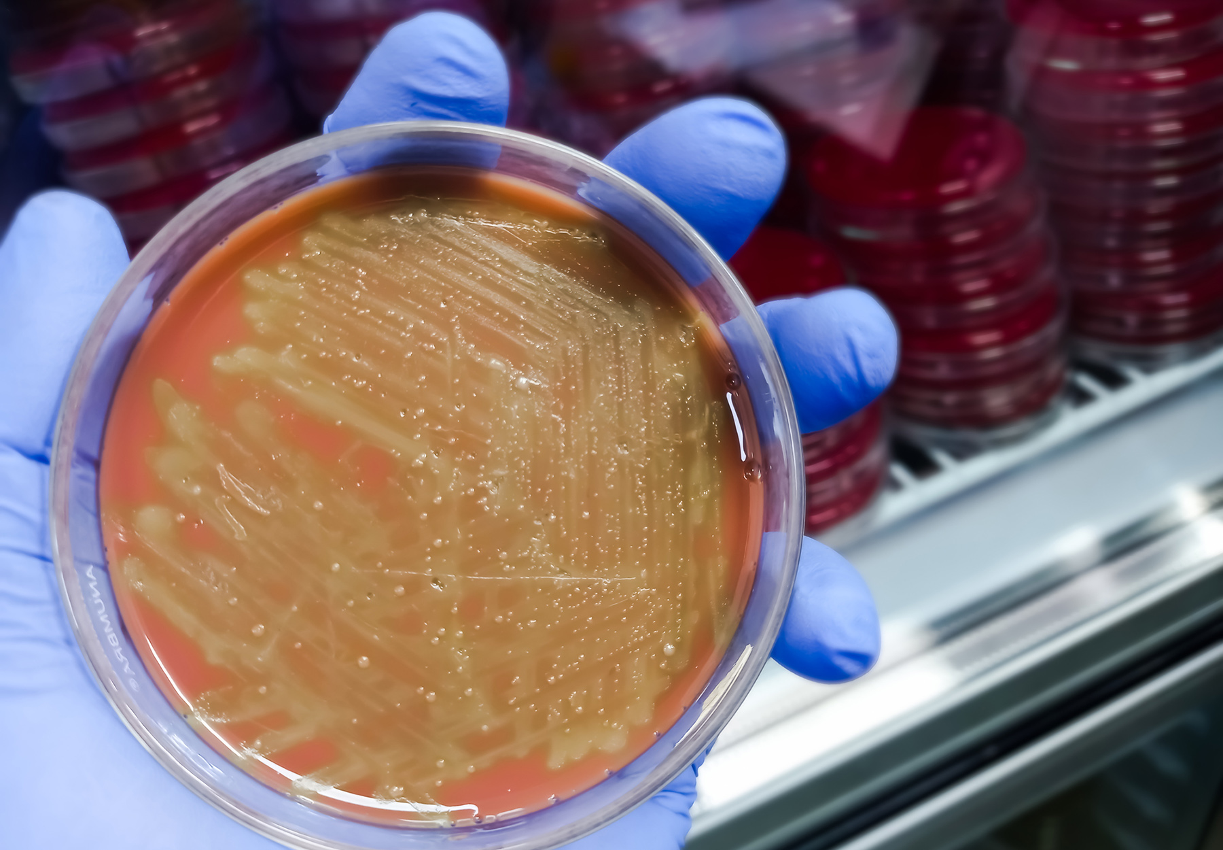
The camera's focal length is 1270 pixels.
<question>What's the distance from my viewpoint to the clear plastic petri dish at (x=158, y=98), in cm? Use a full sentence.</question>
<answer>The z-distance from the camera to the clear plastic petri dish at (x=158, y=98) is 48.0 cm.</answer>
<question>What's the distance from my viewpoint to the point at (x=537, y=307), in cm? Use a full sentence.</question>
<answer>The z-distance from the camera to the point at (x=537, y=307) is 38.4 cm.</answer>
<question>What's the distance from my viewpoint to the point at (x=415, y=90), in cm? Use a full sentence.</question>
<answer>The z-distance from the camera to the point at (x=415, y=90) is 41.3 cm.</answer>
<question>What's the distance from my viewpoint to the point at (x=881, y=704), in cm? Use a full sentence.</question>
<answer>The z-distance from the camera to the point at (x=881, y=704) is 49.7 cm.</answer>
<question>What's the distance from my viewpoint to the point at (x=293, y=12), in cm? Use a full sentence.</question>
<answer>The z-distance from the camera to the point at (x=293, y=12) is 50.2 cm.</answer>
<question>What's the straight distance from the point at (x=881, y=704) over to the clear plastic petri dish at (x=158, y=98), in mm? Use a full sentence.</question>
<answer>The vector from the point at (x=881, y=704) to the clear plastic petri dish at (x=158, y=98) has a length of 363 mm.</answer>
